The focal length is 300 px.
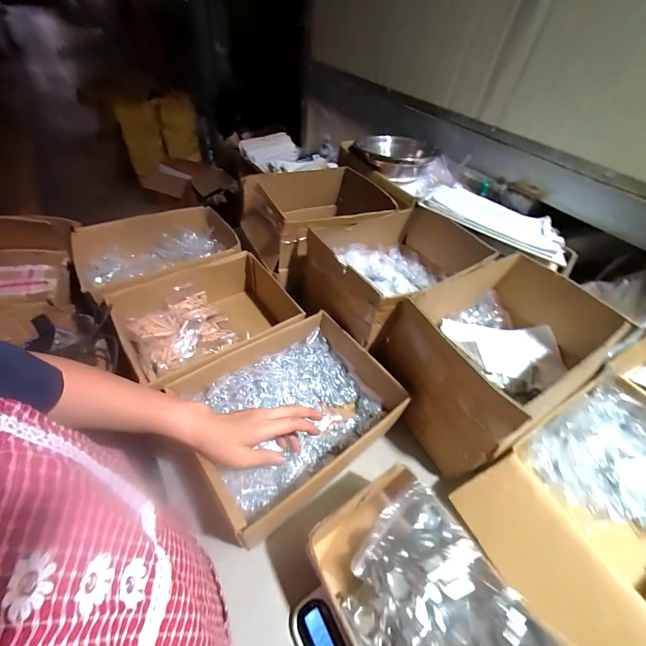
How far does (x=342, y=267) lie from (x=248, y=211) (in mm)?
355

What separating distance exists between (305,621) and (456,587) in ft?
0.648

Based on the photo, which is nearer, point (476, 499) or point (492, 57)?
point (476, 499)

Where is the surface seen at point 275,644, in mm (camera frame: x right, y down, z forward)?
(-58, 390, 361)

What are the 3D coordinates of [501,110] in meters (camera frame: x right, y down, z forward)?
(0.454, -0.538, 0.757)

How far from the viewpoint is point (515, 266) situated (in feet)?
1.909

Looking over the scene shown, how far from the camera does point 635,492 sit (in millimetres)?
499

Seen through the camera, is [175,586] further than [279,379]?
No

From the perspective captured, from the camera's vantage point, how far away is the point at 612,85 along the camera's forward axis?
21.99 inches

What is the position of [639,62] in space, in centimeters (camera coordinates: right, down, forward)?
(55.9, -46.0, 52.7)

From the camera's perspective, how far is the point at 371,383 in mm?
549

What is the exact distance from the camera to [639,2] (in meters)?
0.526

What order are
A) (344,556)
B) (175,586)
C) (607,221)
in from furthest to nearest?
(607,221) → (344,556) → (175,586)

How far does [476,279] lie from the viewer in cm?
55.3

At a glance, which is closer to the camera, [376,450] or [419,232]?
[376,450]

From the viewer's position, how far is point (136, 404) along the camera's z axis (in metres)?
0.378

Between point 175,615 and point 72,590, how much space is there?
10.3cm

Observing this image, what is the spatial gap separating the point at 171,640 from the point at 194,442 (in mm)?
179

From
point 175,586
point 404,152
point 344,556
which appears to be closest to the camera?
point 175,586

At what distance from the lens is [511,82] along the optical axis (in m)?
0.709

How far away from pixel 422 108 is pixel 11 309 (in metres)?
1.180

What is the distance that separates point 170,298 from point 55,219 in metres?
0.487

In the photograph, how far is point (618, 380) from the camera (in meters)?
0.547
